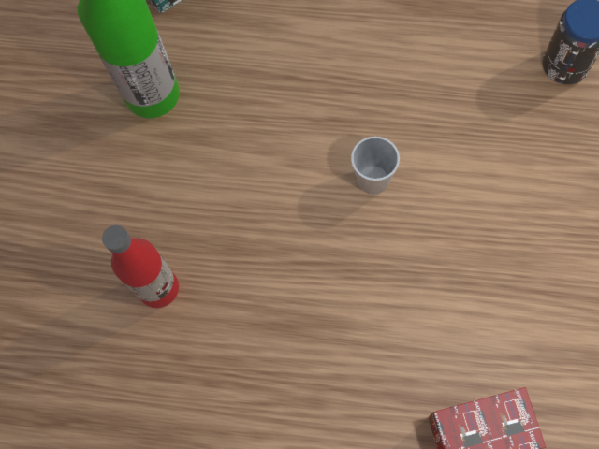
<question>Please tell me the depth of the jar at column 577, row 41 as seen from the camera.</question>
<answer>It's 111.7 cm away.</answer>
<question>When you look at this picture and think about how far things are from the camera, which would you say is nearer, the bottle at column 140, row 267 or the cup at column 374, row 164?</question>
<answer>That's the bottle.</answer>
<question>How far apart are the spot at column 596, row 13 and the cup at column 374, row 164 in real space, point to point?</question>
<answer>38.1 cm</answer>
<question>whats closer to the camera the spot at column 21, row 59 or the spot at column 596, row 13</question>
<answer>I'd say the spot at column 596, row 13.</answer>
